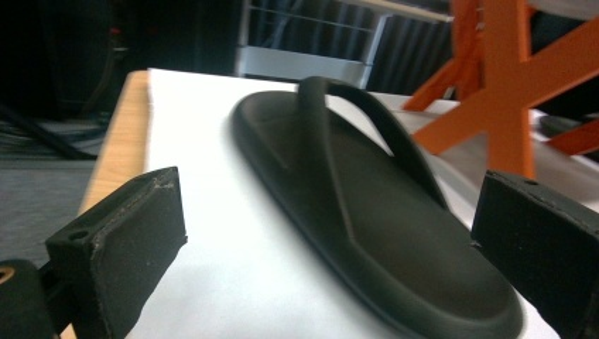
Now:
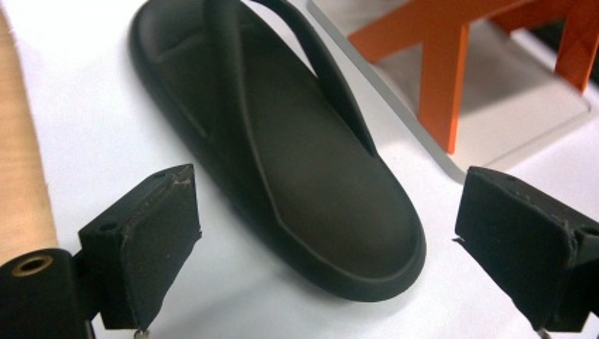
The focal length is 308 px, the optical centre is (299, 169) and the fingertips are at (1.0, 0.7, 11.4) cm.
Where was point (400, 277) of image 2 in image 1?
[495, 328]
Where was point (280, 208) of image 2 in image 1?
[353, 228]
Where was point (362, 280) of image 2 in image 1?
[443, 315]
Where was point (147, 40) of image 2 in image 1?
[248, 113]
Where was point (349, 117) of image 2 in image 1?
[421, 179]
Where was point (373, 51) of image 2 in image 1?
[437, 144]
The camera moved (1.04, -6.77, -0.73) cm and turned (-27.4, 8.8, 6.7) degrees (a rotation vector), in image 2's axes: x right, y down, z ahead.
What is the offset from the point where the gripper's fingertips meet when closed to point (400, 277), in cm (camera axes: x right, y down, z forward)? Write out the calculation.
Same point in image 1: (495, 328)
Lens distortion: small
Corrected for the turn = (495, 328) rotated by (27.4, -8.8, -6.7) degrees = (425, 146)
Shift in y = 146 - 277 = -131 px
Pixels from centre = 146 - 169 = -23 px
Depth = (focal length * move down - pixels from centre * move ahead) / shift = (308 * (-6.77) - (-23) * (-0.73)) / (-131) = (-2085.16 - 16.79) / (-131) = -2101.95 / (-131) = 16.0 cm
Right of the camera = (x - centre x) * depth / focal length = (400 - 299) * 16.0 / 308 = 5.2 cm
Down from the camera = (y - centre y) * depth / focal length = (277 - 169) * 16.0 / 308 = 5.6 cm
From the fingertips = (right, down, depth) - fingertips = (5.2, 5.6, 16.0) - (1.0, 0.7, 11.4) = (4.2, 4.9, 4.6) cm
Would the fingertips close on that exact spot? no
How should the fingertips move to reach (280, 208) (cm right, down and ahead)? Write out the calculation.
Same point in image 1: (353, 228)
Lens distortion: small
Corrected for the turn = (353, 228) rotated by (27.4, -8.8, -6.7) degrees = (303, 74)
Shift in y = 74 - 208 = -134 px
Pixels from centre = 74 - 169 = -95 px
Depth = (focal length * move down - pixels from centre * move ahead) / shift = (308 * (-6.77) - (-95) * (-0.73)) / (-134) = (-2085.16 - 69.35) / (-134) = -2154.51 / (-134) = 16.1 cm
Right of the camera = (x - centre x) * depth / focal length = (280 - 299) * 16.1 / 308 = -1.0 cm
Down from the camera = (y - centre y) * depth / focal length = (208 - 169) * 16.1 / 308 = 2.0 cm
From the fingertips = (right, down, depth) - fingertips = (-1.0, 2.0, 16.1) - (1.0, 0.7, 11.4) = (-2.0, 1.3, 4.7) cm
Would the fingertips close on that exact spot? no
